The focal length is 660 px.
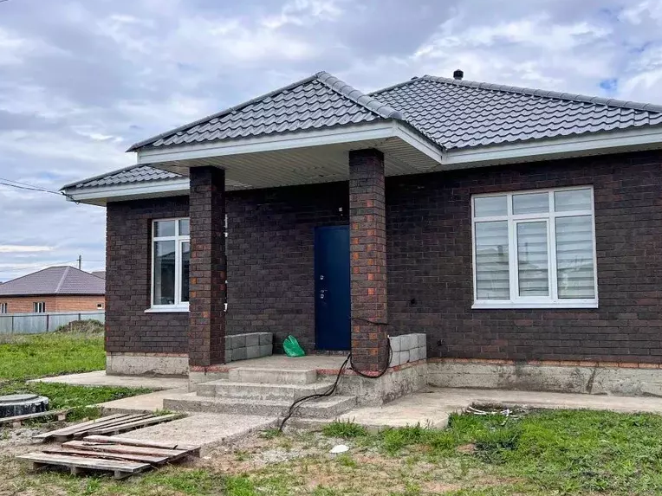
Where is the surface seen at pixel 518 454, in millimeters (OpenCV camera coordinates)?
(1642, 1805, 5697)

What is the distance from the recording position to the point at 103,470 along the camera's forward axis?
5.64 m

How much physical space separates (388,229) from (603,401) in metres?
3.88

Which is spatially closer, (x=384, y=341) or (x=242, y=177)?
(x=384, y=341)

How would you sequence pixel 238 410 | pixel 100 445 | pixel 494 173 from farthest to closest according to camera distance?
pixel 494 173, pixel 238 410, pixel 100 445

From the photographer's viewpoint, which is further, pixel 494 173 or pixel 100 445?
pixel 494 173

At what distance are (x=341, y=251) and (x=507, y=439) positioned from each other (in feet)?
15.5

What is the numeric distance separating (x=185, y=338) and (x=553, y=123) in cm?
705

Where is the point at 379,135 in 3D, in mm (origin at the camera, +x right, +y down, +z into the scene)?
(565, -1296, 7562)

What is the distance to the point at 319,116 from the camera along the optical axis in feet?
26.6

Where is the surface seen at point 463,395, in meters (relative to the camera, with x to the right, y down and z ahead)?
(1.76, 1.96, 8.71)

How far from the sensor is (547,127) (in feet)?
28.6

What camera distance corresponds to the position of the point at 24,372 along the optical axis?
1389 centimetres

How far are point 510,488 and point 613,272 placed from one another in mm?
4635

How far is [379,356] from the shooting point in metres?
7.98

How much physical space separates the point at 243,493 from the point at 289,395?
300 centimetres

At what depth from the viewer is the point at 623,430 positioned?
6.37 m

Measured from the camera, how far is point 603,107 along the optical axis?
8.83m

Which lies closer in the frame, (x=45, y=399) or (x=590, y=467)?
(x=590, y=467)

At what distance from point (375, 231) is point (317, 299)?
2763mm

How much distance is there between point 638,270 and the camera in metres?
8.36

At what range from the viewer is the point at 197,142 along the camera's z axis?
335 inches

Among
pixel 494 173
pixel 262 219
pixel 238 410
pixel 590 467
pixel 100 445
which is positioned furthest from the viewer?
pixel 262 219
